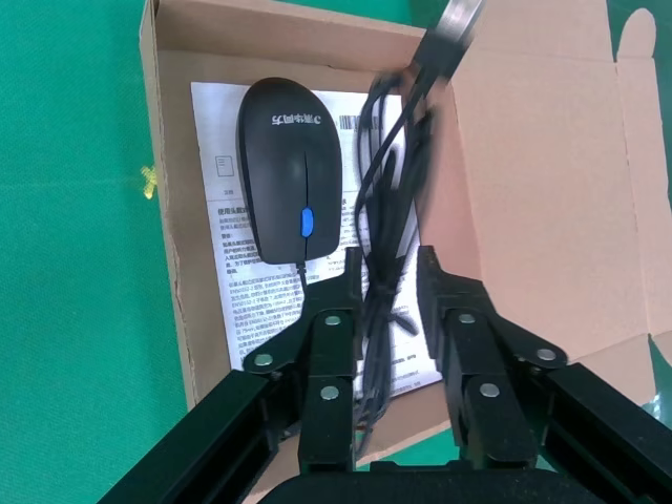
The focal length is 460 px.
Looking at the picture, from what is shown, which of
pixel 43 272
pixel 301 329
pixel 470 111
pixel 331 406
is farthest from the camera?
pixel 470 111

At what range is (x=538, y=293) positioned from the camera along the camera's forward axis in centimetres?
31.6

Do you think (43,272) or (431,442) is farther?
(431,442)

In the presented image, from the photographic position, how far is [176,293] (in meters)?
0.237

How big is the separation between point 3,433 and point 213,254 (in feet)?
0.391

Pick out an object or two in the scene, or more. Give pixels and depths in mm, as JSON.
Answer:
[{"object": "mouse", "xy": [288, 173], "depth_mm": 243}]

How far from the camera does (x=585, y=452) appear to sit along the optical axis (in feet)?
0.268

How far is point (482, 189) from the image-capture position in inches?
11.76

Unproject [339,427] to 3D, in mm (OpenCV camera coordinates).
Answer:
(1, 30, 78)

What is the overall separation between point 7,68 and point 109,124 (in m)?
0.045

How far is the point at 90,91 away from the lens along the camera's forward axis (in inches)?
9.20

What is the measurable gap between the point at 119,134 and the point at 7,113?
0.148 feet

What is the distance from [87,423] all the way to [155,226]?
9.9cm

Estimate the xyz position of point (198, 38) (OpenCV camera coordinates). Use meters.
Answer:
(-0.072, -0.113, 0.248)

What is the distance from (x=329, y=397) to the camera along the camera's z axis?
0.278 ft

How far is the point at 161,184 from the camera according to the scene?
22.7 cm

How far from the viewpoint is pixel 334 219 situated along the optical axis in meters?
0.268

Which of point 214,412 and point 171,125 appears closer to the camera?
point 214,412
